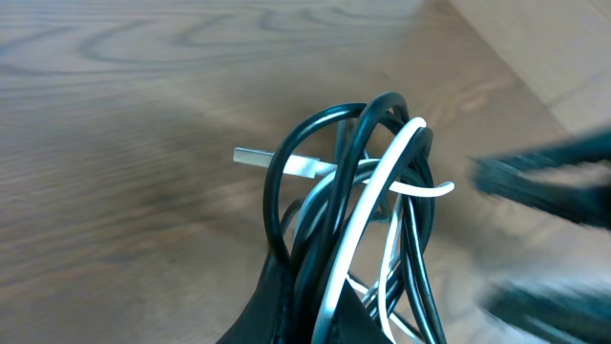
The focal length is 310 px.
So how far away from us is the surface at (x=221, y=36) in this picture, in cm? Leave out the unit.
43.3

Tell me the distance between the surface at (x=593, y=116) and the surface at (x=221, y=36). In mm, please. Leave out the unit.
746

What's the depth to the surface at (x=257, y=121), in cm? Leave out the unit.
38.7

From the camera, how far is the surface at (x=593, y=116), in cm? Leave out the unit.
63.6

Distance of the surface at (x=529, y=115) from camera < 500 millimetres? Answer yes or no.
No

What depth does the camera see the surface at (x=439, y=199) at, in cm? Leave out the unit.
43.6

